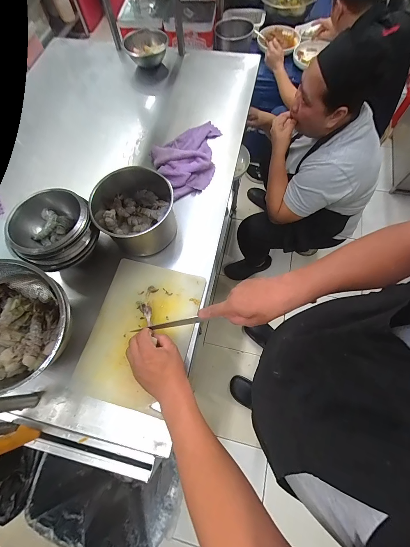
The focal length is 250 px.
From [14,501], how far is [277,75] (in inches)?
74.15

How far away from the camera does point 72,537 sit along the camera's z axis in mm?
674

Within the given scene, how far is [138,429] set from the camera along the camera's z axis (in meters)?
0.461

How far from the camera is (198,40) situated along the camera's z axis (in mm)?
1133

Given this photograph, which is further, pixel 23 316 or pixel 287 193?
pixel 287 193

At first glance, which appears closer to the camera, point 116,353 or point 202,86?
point 116,353

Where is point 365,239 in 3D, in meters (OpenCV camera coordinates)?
(0.247, -0.053, 0.377)

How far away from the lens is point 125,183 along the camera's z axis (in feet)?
2.096

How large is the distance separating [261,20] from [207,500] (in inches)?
72.71

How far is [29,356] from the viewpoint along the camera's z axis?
1.425 feet

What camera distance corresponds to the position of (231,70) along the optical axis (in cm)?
78.5

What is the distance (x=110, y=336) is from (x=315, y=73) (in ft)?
2.727

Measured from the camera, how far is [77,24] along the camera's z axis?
6.453 feet

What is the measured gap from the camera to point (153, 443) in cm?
45.3

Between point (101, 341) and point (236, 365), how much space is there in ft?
2.931

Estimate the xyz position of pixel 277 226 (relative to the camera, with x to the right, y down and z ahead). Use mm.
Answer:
(312, -203, 1060)

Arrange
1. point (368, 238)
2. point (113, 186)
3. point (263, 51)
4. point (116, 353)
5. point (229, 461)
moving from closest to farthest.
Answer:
point (229, 461)
point (368, 238)
point (116, 353)
point (113, 186)
point (263, 51)

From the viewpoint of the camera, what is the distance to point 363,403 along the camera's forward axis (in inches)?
8.11

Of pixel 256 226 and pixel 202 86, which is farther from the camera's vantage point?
pixel 256 226

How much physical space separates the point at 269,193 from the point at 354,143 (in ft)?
0.935

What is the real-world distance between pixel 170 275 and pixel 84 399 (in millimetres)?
302

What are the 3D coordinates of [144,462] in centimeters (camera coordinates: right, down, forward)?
(-11.0, 34.4, 45.0)

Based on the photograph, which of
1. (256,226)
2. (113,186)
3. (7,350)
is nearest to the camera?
(7,350)
